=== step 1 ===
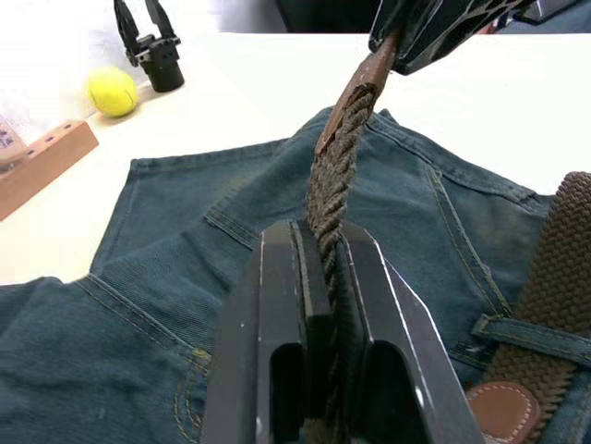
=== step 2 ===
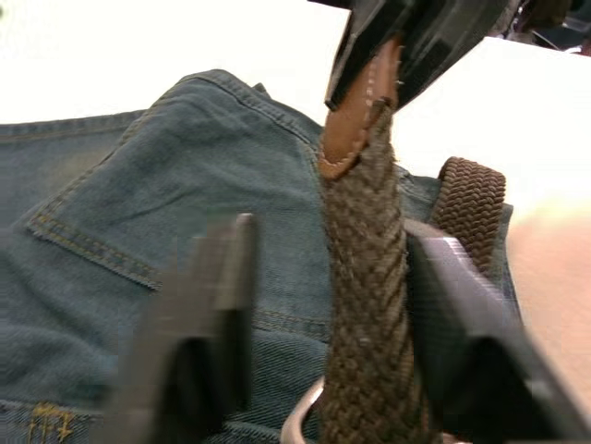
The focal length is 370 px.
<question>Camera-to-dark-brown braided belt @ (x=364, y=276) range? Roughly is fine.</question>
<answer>7 cm</answer>
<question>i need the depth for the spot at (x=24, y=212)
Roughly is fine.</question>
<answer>25 cm</answer>
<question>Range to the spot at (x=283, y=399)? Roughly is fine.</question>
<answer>16 cm</answer>
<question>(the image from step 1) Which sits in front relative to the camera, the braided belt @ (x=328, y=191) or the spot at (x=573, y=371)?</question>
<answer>The braided belt @ (x=328, y=191)</answer>
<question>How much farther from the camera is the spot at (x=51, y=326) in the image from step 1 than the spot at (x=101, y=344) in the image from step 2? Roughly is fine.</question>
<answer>4 cm</answer>
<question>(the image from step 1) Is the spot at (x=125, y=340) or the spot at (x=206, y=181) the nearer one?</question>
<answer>The spot at (x=125, y=340)</answer>
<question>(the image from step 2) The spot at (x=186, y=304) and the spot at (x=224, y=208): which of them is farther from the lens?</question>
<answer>The spot at (x=224, y=208)</answer>
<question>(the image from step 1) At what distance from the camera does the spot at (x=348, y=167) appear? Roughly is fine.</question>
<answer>8 cm</answer>
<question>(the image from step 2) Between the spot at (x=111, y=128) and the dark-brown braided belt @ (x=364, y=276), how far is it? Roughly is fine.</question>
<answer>29 cm</answer>
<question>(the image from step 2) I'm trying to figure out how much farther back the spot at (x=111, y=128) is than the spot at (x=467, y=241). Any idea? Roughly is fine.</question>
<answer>10 cm</answer>
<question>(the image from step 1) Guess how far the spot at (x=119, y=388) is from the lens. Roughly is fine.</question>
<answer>19 cm</answer>
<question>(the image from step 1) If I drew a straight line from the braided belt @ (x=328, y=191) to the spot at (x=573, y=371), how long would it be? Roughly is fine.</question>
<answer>15 cm</answer>
